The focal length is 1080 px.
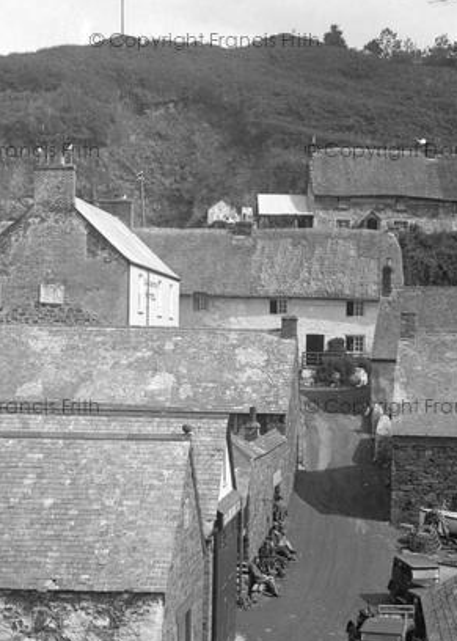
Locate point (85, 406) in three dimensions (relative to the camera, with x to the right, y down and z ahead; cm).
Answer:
(-478, 286, 3606)

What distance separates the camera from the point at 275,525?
3516 cm

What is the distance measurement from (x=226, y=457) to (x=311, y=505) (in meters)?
14.6

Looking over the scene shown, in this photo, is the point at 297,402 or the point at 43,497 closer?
the point at 43,497

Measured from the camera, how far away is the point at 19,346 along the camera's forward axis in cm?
3988

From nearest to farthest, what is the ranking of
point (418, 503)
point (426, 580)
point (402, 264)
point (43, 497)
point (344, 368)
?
point (43, 497) < point (426, 580) < point (418, 503) < point (344, 368) < point (402, 264)

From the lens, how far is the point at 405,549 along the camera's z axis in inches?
1371

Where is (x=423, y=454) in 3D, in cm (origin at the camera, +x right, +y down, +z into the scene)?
(688, 474, 3823)

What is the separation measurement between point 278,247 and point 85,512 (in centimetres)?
4865

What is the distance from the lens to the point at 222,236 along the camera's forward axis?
69781mm

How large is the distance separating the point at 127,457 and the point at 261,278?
1785 inches

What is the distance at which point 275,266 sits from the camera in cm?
6681

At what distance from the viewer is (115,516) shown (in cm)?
2046

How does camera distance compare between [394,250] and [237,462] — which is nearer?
[237,462]

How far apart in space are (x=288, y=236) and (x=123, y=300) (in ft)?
68.4

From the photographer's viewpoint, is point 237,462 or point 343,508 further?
point 343,508

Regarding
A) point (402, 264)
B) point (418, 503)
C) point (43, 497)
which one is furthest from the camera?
point (402, 264)

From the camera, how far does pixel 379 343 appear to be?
5358cm

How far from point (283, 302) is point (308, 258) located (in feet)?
12.1

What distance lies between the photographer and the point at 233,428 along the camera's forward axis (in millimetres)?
38053

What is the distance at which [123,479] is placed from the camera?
21072 mm

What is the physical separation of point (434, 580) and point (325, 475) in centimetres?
1556

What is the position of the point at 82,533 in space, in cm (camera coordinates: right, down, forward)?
(-276, 401, 2017)
